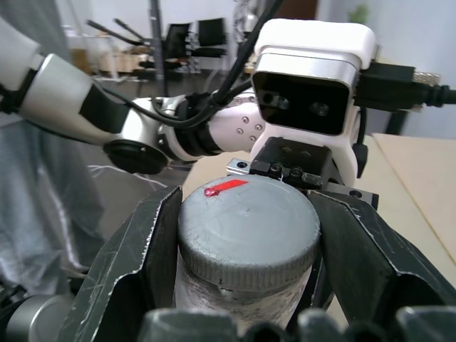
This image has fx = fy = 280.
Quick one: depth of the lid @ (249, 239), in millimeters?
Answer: 80 mm
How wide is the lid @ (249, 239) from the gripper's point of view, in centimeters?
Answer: 4 cm
